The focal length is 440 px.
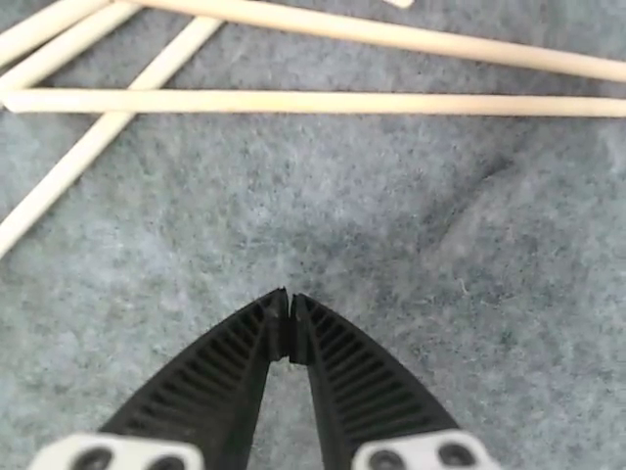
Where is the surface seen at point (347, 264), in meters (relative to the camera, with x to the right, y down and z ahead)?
(0.012, 0.011, 0.136)

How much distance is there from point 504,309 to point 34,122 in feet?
0.490

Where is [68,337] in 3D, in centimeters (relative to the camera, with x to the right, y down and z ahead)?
(-6.9, 3.1, 12.9)

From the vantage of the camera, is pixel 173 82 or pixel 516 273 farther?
pixel 516 273

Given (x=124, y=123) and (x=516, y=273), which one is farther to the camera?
(x=516, y=273)

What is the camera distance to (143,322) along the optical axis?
13.1 cm

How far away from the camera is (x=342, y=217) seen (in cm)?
13.5

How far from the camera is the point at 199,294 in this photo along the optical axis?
13.1cm

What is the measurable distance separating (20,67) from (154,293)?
0.068 m

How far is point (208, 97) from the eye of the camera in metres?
0.119

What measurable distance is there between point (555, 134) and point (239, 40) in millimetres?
100

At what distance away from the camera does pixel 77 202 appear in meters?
0.124

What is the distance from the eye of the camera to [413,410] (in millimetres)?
85

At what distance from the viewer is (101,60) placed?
12.0cm

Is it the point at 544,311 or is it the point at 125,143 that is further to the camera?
the point at 544,311

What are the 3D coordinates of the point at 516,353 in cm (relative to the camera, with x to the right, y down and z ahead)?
(6.9, 4.1, 14.8)

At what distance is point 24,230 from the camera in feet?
0.393

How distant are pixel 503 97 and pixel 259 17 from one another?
7.5 centimetres

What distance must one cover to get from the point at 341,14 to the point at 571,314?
121mm

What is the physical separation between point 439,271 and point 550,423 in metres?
0.069

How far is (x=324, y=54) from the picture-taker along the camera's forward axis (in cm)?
12.8
